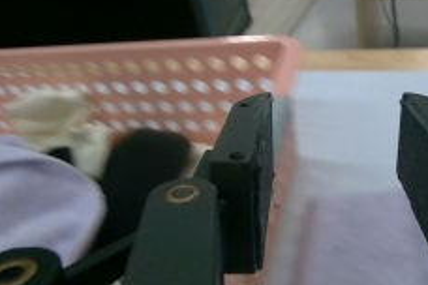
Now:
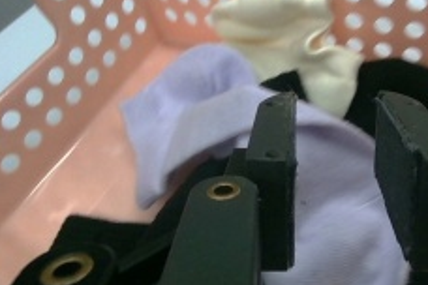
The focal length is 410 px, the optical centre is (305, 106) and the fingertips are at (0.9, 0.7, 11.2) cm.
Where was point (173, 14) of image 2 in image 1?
out of view
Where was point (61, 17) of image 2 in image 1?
out of view
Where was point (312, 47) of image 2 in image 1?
[76, 127]
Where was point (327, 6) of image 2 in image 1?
[87, 98]
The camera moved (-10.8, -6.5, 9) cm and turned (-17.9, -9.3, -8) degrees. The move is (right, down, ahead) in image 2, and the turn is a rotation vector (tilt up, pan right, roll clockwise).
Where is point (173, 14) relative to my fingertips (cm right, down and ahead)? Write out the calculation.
Same point in image 1: out of view, so can't triangulate
Estimated depth ≈ 24.7 cm
Right of the camera = (x − centre x) × depth / focal length = (173 − 305) × 24.7 / 410 = -8.0 cm
Down from the camera = (y − centre y) × depth / focal length = (14 − 106) × 24.7 / 410 = -5.5 cm
Offset = (right, down, depth) − fingertips = (-8.0, -5.5, 24.7) − (0.9, 0.7, 11.2) = (-8.9, -6.2, 13.5) cm
Between the fingers? no
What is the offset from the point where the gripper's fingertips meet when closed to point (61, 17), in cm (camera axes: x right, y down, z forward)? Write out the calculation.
Same point in image 1: out of view, so can't triangulate
Estimated depth ≈ 20.3 cm
Right of the camera = (x − centre x) × depth / focal length = (61 − 305) × 20.3 / 410 = -12.1 cm
Down from the camera = (y − centre y) × depth / focal length = (17 − 106) × 20.3 / 410 = -4.4 cm
Offset = (right, down, depth) − fingertips = (-12.1, -4.4, 20.3) − (0.9, 0.7, 11.2) = (-13.0, -5.1, 9.1) cm
Between the fingers? no
